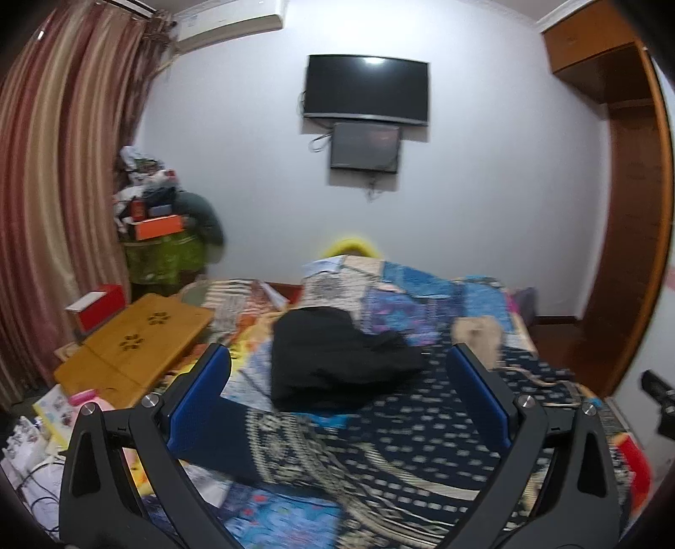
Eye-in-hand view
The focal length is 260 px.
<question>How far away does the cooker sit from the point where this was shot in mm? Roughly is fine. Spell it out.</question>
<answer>Not in view.</answer>
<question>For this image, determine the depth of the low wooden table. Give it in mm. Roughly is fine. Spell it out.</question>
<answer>Five hundred twenty-two millimetres.</answer>
